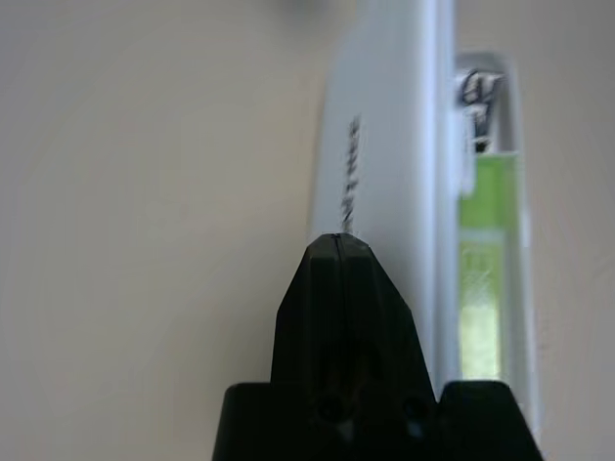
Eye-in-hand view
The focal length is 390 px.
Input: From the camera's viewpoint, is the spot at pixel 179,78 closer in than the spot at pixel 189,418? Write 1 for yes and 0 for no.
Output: 0
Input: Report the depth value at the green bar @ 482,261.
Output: 16.5cm
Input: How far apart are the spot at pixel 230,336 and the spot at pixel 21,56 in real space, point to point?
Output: 30.4cm
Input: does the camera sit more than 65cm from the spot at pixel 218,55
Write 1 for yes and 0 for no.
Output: 0
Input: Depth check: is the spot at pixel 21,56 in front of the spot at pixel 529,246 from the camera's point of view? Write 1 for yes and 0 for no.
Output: 0
